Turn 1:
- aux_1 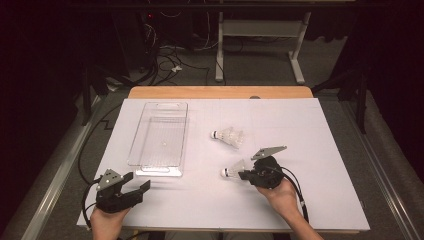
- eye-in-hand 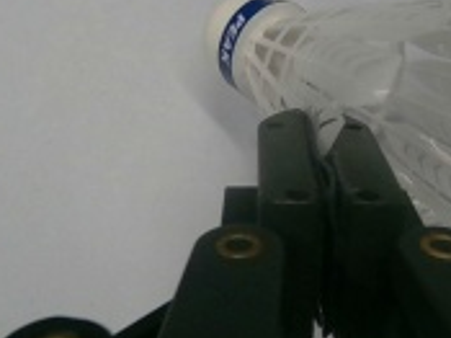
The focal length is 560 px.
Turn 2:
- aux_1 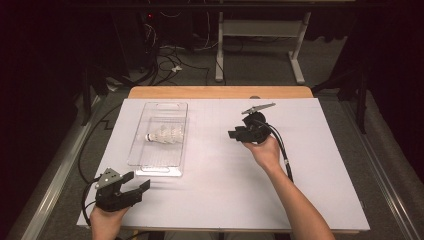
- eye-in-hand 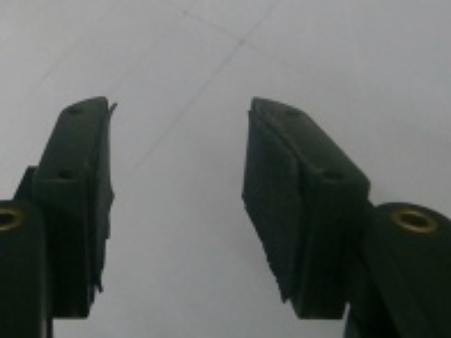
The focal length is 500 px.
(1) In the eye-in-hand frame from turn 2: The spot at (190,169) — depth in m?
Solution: roughly 0.187 metres
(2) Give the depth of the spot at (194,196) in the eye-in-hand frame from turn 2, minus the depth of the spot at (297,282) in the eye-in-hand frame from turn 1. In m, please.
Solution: 0.102 metres
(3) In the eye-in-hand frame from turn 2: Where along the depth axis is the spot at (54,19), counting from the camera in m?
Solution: roughly 0.218 metres
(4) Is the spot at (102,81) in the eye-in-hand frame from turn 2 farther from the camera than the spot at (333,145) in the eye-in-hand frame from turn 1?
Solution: yep
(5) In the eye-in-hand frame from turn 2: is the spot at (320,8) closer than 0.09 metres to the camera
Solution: nope
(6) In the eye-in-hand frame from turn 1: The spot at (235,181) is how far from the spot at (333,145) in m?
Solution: roughly 0.050 metres
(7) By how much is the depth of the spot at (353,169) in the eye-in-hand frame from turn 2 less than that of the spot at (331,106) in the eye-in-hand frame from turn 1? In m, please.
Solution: 0.026 metres
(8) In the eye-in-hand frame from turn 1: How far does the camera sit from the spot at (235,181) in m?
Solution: roughly 0.145 metres
